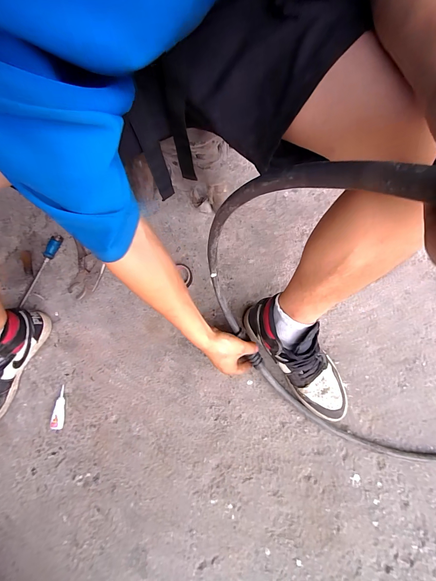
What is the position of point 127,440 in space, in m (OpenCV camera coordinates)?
(-0.185, 0.309, 0.564)

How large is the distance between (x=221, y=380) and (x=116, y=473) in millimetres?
273

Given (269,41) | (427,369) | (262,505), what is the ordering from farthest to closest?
(427,369) → (262,505) → (269,41)

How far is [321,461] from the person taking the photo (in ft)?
1.742

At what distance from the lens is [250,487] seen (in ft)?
1.721

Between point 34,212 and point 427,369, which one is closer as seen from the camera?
point 427,369

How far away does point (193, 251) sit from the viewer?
722mm

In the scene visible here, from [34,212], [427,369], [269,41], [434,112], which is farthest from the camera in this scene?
[34,212]

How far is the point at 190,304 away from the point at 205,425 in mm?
289

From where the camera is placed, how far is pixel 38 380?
2.030ft

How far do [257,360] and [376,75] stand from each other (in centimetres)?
46.3

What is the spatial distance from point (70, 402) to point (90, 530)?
0.237m

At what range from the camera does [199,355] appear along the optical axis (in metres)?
0.612

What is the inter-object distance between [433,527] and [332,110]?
693mm

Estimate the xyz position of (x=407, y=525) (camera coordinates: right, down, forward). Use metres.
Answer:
(0.339, 0.420, 0.490)

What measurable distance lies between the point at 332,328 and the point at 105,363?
1.695ft

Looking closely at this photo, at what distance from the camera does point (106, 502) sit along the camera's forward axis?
525 mm

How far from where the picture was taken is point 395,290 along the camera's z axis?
0.637 m

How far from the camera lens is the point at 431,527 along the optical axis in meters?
0.488

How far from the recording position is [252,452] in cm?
54.3

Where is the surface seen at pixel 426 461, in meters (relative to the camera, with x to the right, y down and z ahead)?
(0.388, 0.320, 0.511)

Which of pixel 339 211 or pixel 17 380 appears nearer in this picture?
pixel 339 211

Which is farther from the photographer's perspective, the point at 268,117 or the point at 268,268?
the point at 268,268
